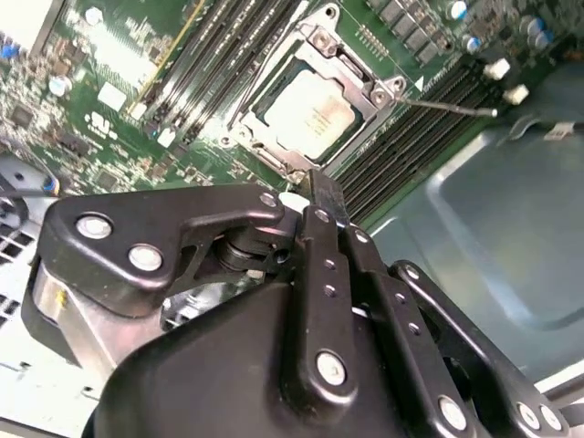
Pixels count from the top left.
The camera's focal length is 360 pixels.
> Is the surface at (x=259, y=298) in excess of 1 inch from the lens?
yes
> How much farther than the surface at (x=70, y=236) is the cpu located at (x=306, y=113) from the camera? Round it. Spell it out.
six inches
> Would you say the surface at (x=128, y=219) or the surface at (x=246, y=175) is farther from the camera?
the surface at (x=246, y=175)
